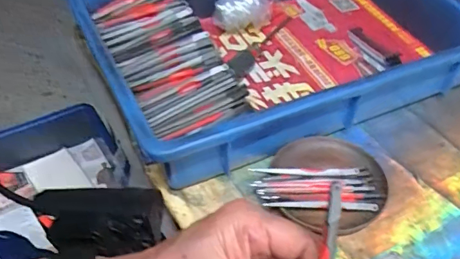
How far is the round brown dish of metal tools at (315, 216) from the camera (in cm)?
41.5
